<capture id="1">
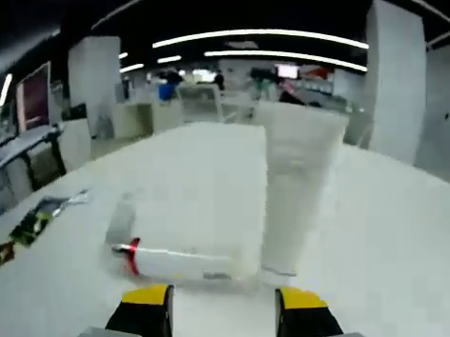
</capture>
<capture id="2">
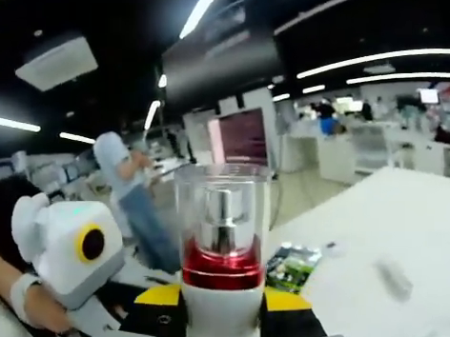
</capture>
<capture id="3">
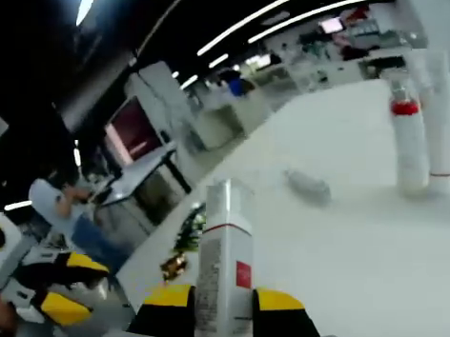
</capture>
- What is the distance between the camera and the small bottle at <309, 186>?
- 29.7 cm
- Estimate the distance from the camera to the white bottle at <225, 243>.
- 10.6 cm
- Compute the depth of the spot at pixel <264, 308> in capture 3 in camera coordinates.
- 7.7 cm
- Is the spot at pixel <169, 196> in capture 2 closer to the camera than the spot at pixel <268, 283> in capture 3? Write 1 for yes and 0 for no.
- 0
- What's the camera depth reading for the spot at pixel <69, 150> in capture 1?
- 153.5 cm
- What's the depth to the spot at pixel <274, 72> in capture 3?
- 173.1 cm
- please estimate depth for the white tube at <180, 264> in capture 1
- 19.6 cm
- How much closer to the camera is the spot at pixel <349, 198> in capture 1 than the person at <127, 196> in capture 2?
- 78.7 cm
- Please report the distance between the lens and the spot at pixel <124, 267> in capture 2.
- 14.1 cm
